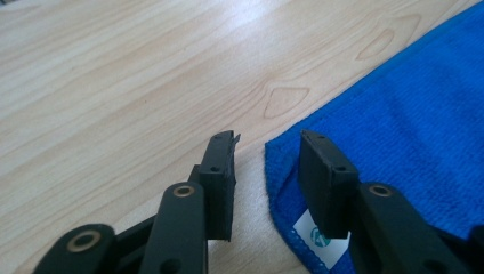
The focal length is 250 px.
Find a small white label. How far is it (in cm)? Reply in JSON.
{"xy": [328, 248], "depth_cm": 9.0}
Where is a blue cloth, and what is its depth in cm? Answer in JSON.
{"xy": [402, 122], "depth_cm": 12.4}
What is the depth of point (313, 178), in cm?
8.3
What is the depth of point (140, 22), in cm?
16.6
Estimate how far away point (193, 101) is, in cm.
13.6
